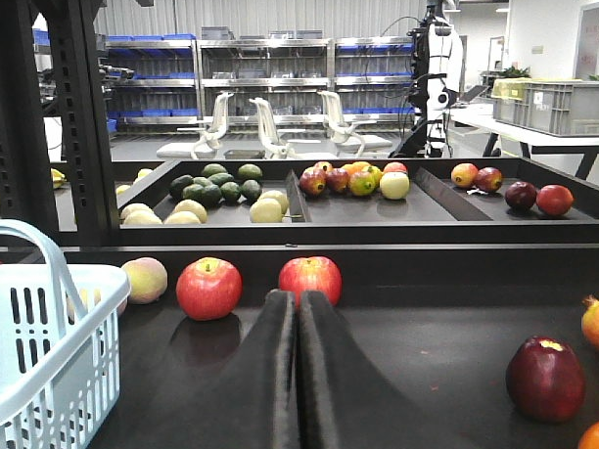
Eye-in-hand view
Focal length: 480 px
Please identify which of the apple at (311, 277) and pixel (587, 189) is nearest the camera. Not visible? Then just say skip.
The apple at (311, 277).
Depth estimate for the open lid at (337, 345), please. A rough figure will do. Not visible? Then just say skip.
skip
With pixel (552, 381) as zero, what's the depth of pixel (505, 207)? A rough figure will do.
About 810mm.
